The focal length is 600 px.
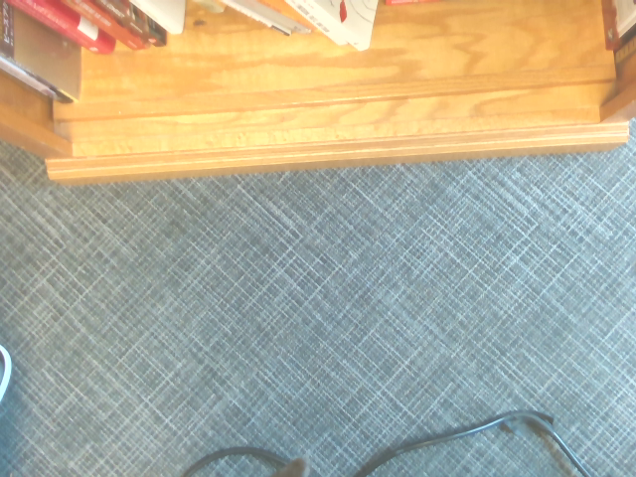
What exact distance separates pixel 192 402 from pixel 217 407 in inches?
0.73

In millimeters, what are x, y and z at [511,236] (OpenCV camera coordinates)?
(143, 2, 451)

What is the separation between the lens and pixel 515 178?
1.490ft

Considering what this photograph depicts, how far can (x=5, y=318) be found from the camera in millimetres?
451

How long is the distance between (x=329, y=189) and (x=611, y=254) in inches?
8.43

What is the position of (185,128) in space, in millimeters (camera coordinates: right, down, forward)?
(-92, -71, 414)

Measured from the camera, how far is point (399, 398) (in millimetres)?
444

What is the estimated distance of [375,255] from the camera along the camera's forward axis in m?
0.452

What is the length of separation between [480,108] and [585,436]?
24.8 centimetres

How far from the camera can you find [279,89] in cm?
41.2

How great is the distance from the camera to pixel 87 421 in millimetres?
446

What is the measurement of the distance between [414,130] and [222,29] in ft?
0.487

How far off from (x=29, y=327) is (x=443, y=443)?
1.038ft

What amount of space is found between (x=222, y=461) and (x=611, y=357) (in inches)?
11.59

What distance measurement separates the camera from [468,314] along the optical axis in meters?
0.448

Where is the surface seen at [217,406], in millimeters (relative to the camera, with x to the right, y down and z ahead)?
(-75, 128, 445)

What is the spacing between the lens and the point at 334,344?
1.468 ft

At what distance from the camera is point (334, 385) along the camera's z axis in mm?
445
